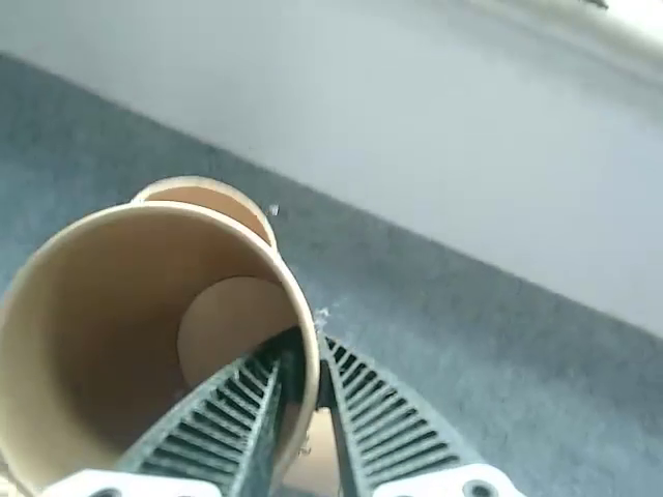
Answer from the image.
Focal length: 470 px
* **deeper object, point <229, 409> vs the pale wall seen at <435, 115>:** the pale wall seen at <435, 115>
